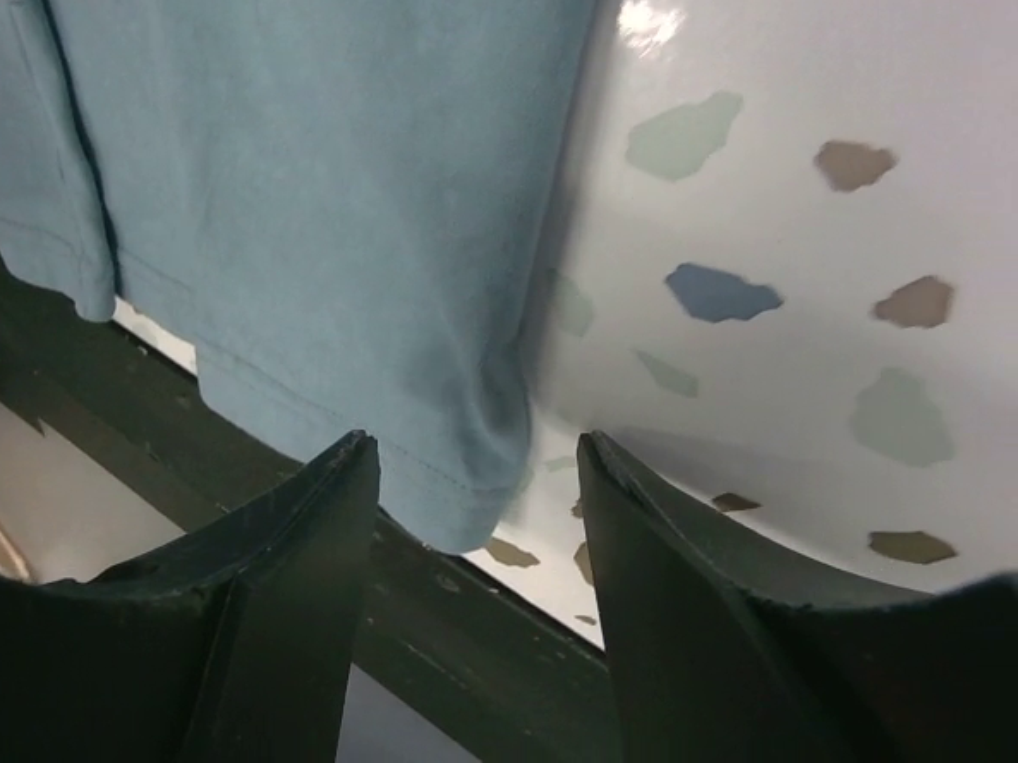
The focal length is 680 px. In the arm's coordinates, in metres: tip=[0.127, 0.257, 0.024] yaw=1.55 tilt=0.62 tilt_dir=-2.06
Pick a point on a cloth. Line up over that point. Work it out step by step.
Cloth: at (321, 131)
Spot straight below the gripper: (497, 420)
Offset right in the picture: about -0.044 m
Offset up in the picture: about 0.059 m
Picture right, in the arm's axes = (cos(yaw), sin(yaw)) = (cos(1.55), sin(1.55)) = (0.021, 1.000)
Picture up, in the arm's axes = (-sin(yaw), cos(yaw)) = (-1.000, 0.021)
Move = offset right * picture right + offset up * picture up = -0.044 * (0.021, 1.000) + 0.059 * (-1.000, 0.021) = (-0.060, -0.043) m
Goal = tip + move = (0.127, 0.257) + (-0.060, -0.043) = (0.067, 0.214) m
Distance to move = sqrt((-0.060)^2 + (-0.043)^2) = 0.074 m
Lined up to begin with (within 0.02 m)? 0.074 >= 0.02, so no
